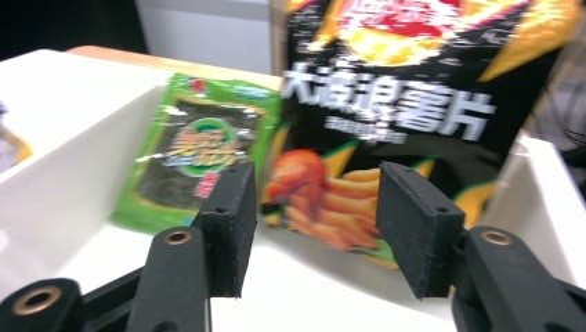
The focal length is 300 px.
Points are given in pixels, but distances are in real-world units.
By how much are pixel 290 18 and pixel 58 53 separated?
55.6cm

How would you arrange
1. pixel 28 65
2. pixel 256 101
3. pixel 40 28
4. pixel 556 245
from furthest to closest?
pixel 40 28 → pixel 28 65 → pixel 256 101 → pixel 556 245

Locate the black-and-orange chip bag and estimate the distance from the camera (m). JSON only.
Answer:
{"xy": [386, 104], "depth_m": 0.152}

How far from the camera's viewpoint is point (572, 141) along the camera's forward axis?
1285 millimetres

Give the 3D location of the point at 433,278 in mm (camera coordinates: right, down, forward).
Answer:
(35, 28, 74)

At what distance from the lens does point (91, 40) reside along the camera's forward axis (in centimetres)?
134.0

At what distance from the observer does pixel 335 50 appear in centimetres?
16.2

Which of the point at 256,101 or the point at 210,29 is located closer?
the point at 256,101

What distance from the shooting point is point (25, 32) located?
1.17 metres

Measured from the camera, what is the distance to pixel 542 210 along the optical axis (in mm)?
160

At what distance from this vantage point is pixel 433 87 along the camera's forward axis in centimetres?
14.5

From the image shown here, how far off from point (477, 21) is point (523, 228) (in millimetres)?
118

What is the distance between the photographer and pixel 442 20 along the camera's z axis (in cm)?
14.3

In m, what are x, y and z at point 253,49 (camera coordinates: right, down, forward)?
(-0.191, -0.576, 1.481)

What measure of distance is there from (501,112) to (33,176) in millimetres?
263

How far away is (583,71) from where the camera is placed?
1.11 metres

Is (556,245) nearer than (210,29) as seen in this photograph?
Yes

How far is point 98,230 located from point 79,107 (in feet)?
0.77
